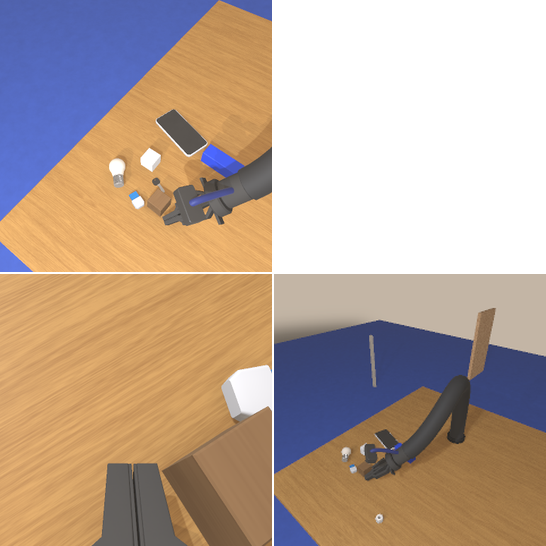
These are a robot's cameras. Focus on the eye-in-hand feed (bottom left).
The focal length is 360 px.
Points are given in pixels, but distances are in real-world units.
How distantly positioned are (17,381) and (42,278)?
6.1 centimetres

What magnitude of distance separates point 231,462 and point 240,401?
51 mm

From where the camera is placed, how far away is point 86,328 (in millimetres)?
189

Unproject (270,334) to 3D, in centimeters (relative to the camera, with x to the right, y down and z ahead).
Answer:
(7.8, -4.4, 21.6)

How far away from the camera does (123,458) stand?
0.172 metres

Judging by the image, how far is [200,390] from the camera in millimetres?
193

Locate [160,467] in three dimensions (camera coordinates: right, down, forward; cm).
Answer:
(1.2, 2.7, 17.5)

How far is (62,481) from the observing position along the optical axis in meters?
0.162

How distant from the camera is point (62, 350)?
182 millimetres

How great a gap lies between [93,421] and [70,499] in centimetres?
3.8

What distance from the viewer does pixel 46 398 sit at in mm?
173

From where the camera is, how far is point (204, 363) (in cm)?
19.9

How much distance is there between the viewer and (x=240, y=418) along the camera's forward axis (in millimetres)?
187

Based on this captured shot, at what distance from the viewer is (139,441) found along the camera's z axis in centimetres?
17.7

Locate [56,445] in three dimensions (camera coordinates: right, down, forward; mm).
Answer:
(-37, 16, 167)
